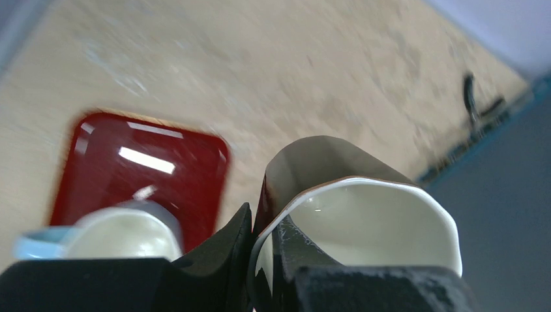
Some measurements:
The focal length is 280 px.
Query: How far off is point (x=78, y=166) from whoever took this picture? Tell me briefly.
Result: Maybe 11.8 inches.
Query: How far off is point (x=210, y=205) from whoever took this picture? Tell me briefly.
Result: Maybe 13.1 inches.
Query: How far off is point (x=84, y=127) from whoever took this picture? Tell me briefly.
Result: Maybe 11.9 inches.
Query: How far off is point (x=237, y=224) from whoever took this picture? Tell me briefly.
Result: Maybe 4.3 inches.
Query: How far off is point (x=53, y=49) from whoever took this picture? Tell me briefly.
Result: Maybe 11.8 inches.
